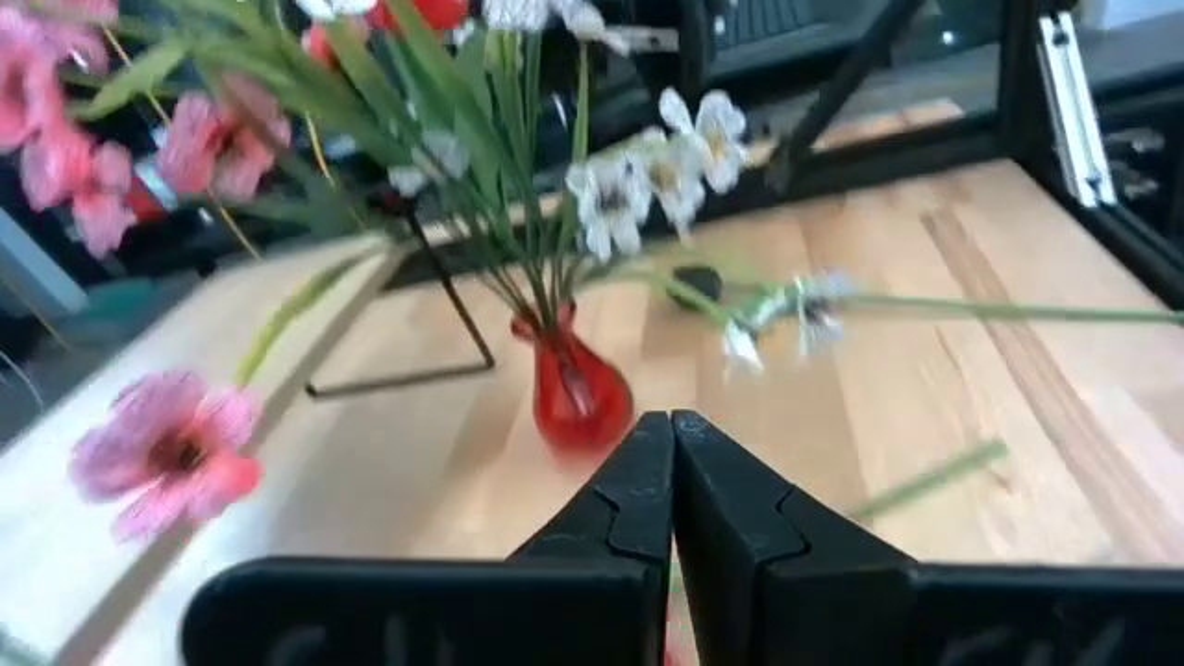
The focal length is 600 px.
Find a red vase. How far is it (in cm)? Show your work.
Pixel: (581, 387)
Edges: (535, 390), (617, 369)
Size in pixels = √((617 - 535)² + (390 - 369)²) = 85 px
True size ≈ 5.6 cm
Depth = focal length · true size / size in pixels = 600 · 5.6 / 85 = 39.5 cm
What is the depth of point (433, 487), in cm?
43.5
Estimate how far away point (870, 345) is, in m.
0.41
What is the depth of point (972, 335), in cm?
38.6
